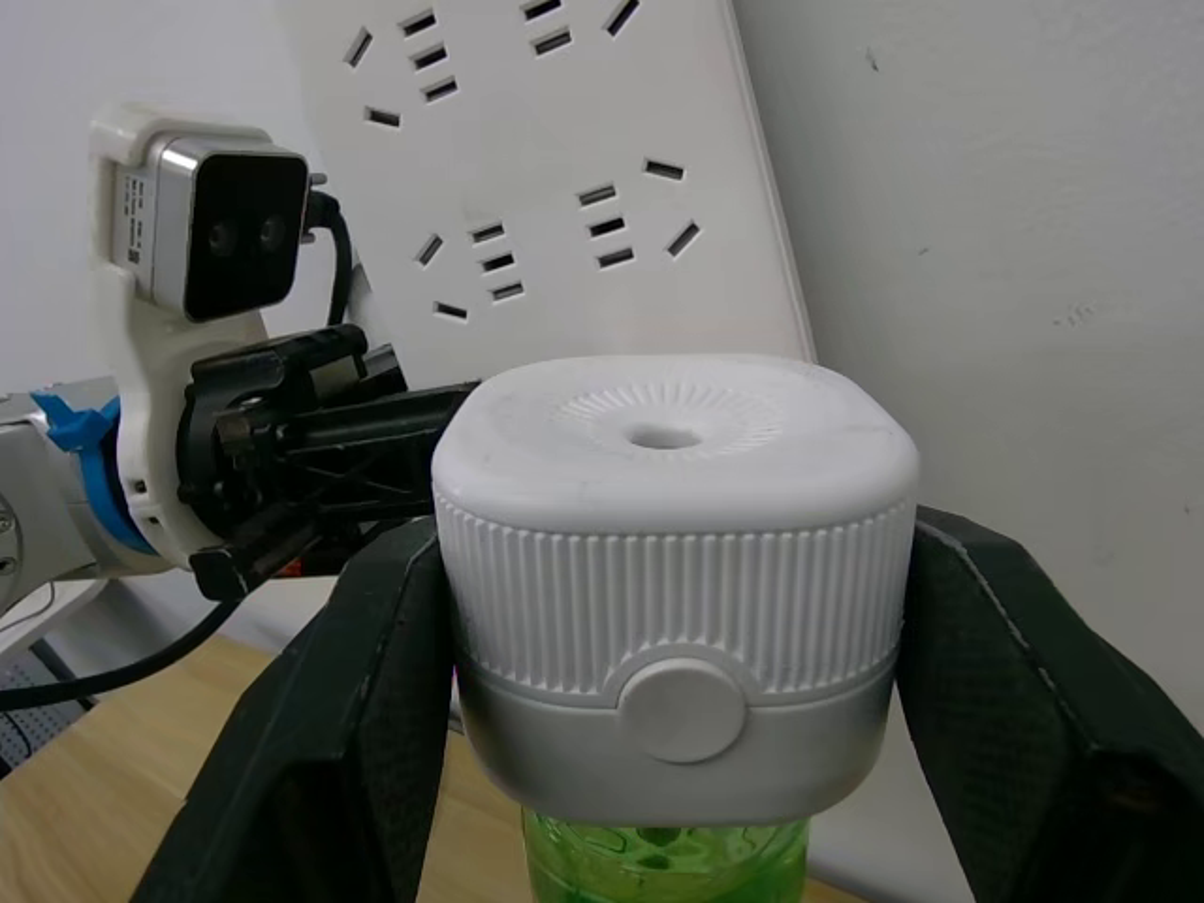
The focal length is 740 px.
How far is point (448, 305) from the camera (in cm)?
17.7
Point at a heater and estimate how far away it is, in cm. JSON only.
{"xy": [672, 546], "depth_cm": 7.1}
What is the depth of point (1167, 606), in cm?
18.2
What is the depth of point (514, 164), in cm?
15.6
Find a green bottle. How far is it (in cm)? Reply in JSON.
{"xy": [663, 860], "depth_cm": 8.9}
